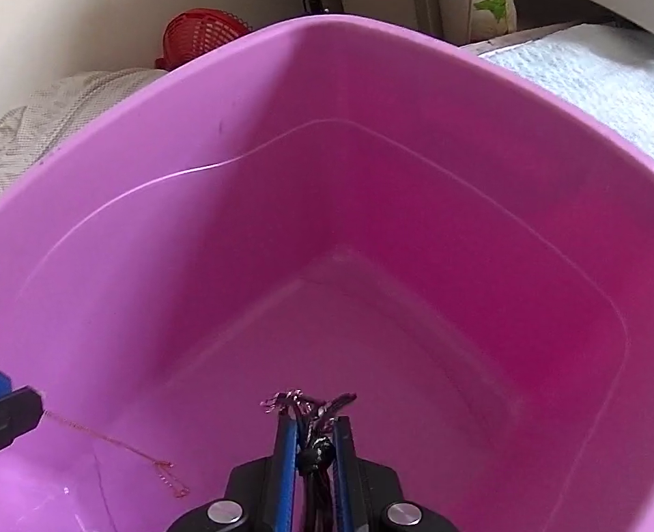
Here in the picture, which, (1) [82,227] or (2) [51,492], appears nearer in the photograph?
(1) [82,227]

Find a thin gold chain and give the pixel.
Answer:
(119, 441)

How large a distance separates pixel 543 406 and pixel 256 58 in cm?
25.7

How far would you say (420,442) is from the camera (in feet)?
0.813

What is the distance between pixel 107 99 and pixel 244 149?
68.2 cm

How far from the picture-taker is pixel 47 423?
216mm

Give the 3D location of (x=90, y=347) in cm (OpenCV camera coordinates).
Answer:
(-14.3, 4.5, 22.2)

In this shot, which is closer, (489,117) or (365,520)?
(365,520)

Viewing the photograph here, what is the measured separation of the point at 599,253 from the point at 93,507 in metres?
0.353

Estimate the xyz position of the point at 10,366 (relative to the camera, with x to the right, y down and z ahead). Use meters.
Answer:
(-0.177, 0.048, 0.181)

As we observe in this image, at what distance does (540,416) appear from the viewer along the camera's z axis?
21.5 cm

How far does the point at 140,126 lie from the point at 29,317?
11.5 cm

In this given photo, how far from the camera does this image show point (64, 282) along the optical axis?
19.1 cm

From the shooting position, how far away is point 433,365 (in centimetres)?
27.7

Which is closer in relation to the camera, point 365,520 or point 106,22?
point 365,520

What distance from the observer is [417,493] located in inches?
9.00

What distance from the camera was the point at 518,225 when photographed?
19.7 centimetres

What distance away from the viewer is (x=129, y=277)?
22.1cm
